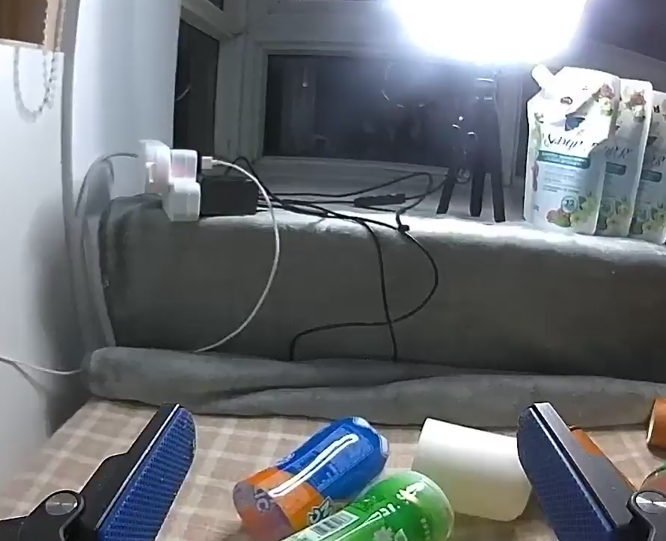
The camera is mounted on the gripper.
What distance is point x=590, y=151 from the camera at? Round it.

20 inches.

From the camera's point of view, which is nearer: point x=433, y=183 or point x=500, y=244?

Point x=500, y=244.

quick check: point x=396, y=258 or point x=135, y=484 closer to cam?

Point x=135, y=484.

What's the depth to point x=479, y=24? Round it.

18 inches.

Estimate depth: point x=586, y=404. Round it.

17 inches.

